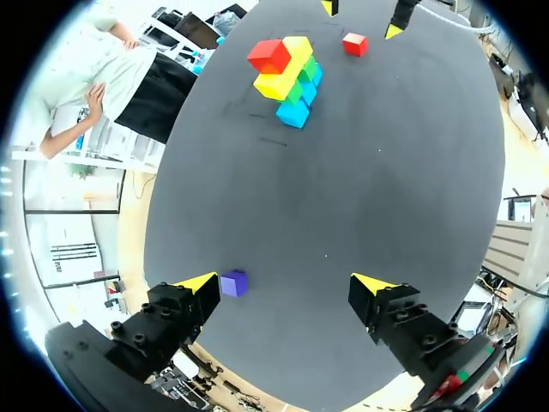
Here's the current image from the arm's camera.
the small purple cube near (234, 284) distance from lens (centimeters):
24
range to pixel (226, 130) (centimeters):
29
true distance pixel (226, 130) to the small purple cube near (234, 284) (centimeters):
26
